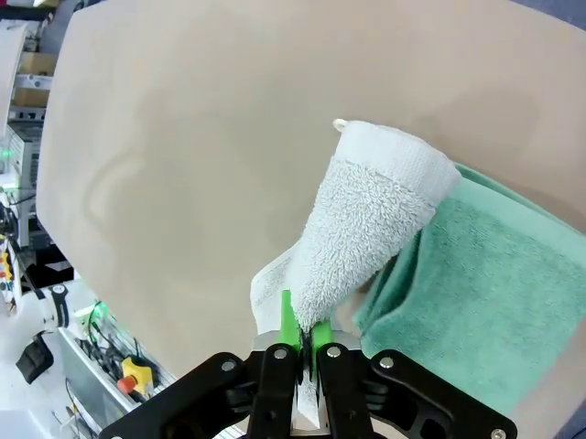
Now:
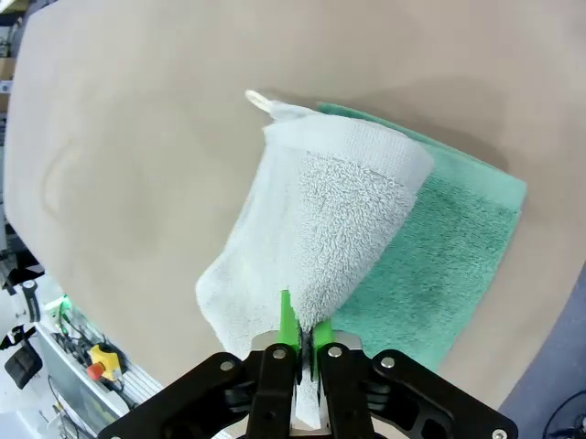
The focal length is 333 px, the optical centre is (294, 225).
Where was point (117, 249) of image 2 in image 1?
[180, 272]
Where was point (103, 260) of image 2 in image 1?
[161, 281]
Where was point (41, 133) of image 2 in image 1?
[89, 137]
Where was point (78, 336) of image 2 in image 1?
[106, 345]
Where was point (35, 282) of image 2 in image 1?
[65, 287]
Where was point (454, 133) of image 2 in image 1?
[552, 197]
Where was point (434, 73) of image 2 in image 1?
[539, 139]
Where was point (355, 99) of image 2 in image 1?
[467, 155]
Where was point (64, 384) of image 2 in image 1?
[83, 388]
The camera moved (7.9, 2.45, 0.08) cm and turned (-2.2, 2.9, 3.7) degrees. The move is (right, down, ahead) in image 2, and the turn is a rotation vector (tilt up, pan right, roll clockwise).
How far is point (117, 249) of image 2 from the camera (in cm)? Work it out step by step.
Match in image 1: (180, 272)
Lens distortion: too large to triangulate
Depth by eye ≈ 43.0 cm
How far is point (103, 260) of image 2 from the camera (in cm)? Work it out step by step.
Match in image 1: (161, 281)
Lens distortion: too large to triangulate
Depth by eye ≈ 45.3 cm
